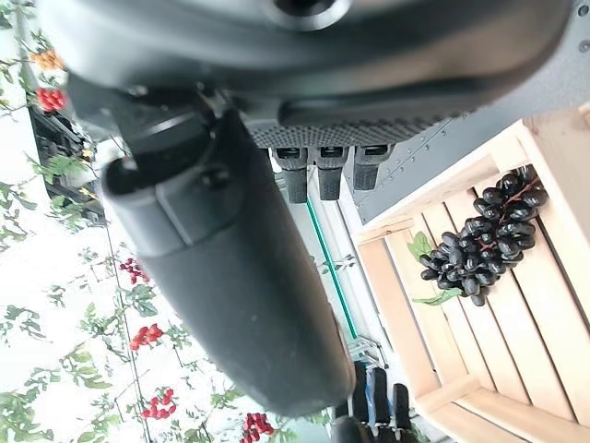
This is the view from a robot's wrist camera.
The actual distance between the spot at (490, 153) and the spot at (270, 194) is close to 10 inches.
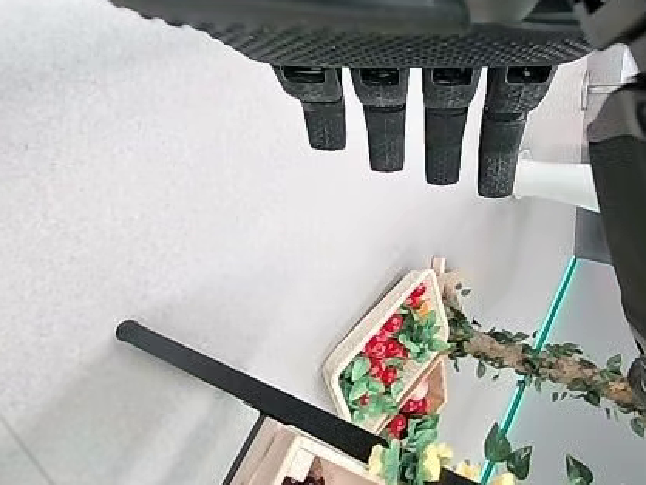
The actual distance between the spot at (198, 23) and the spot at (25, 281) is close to 29 inches.
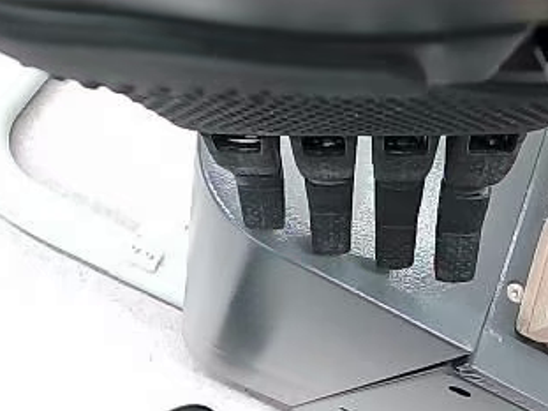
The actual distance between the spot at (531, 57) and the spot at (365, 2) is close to 1 inch.
